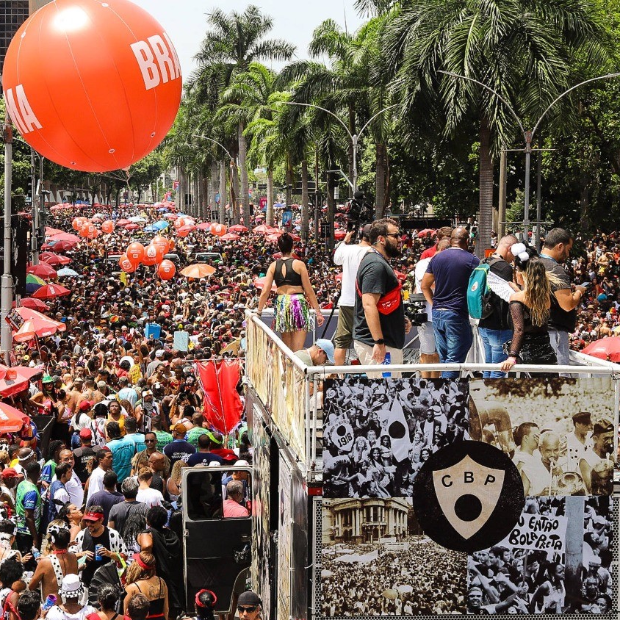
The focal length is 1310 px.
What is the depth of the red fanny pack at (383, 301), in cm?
994.5
